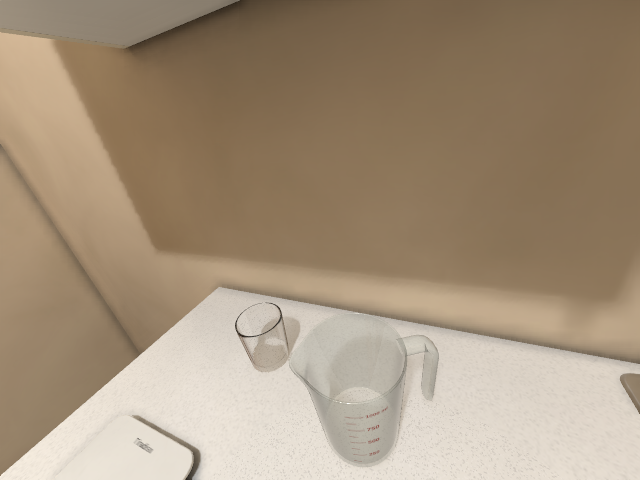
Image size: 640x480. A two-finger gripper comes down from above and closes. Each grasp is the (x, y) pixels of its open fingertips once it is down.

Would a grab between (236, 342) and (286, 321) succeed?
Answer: Yes

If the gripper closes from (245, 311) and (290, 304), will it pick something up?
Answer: No

